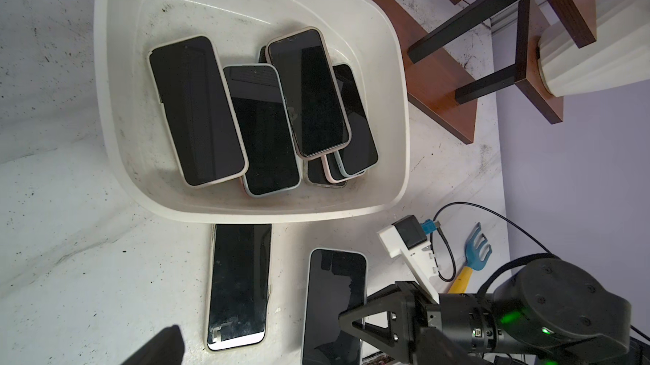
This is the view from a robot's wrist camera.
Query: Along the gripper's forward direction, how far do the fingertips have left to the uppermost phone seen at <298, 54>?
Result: Approx. 30.0 cm.
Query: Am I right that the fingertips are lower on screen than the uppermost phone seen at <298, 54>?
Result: Yes.
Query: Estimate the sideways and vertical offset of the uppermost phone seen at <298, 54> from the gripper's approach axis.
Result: 0.7 cm to the left / 10.6 cm up.
